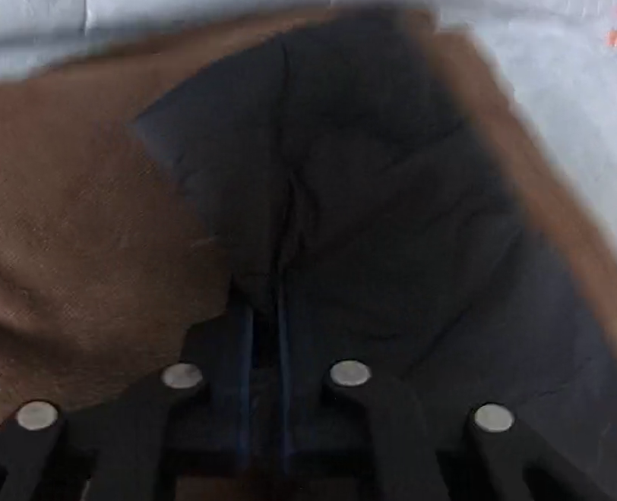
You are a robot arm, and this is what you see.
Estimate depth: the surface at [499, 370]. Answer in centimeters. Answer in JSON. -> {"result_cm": 15.2}
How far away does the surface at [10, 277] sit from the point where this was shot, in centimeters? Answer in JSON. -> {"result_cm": 12.1}
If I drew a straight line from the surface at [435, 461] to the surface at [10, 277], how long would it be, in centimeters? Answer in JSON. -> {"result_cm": 12.4}
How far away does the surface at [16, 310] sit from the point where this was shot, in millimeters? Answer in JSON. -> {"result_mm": 119}
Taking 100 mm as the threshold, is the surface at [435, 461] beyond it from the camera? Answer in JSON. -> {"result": false}
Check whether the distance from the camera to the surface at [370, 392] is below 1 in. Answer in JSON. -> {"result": false}
